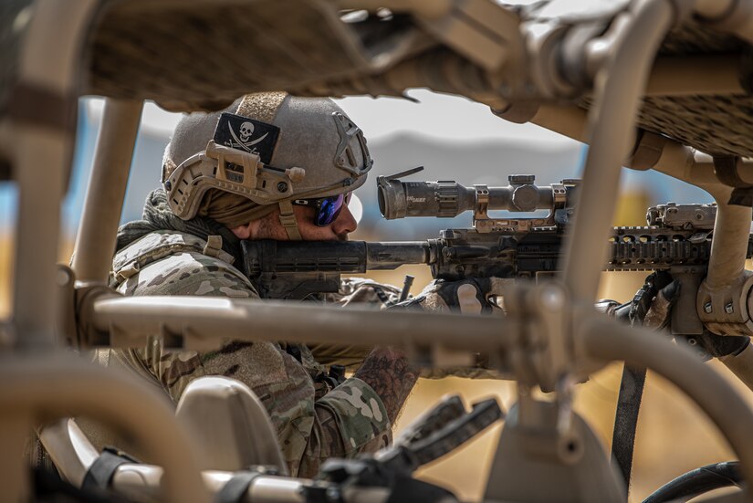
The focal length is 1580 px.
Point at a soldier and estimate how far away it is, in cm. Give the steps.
Location: (205, 257)
Edges: (219, 112), (326, 457)
Size in pixels = √((326 − 219)² + (457 − 112)²) = 361 px
Actual size ≈ 47.8 cm
Depth = focal length × actual size / size in pixels = 1580 × 47.8 / 361 = 209.2 cm
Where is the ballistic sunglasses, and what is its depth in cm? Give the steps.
Location: (325, 207)
Edges: (293, 204), (347, 204)
Size in pixels = 347 − 293 = 54 px
Actual size ≈ 7.6 cm
Depth = focal length × actual size / size in pixels = 1580 × 7.6 / 54 = 222.4 cm
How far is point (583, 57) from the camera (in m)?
1.276
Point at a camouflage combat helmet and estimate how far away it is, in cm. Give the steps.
Location: (263, 158)
Edges: (162, 176), (365, 141)
Size in pixels = √((365 − 162)² + (176 − 141)²) = 206 px
Actual size ≈ 27.6 cm
Depth = focal length × actual size / size in pixels = 1580 × 27.6 / 206 = 211.7 cm
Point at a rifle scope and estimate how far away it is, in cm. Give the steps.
Location: (466, 197)
Edges: (379, 199), (570, 195)
Size in pixels = √((570 − 379)² + (199 − 195)²) = 191 px
Actual size ≈ 28.1 cm
Depth = focal length × actual size / size in pixels = 1580 × 28.1 / 191 = 232.5 cm
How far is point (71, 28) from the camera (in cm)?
117.7
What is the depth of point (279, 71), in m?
1.287
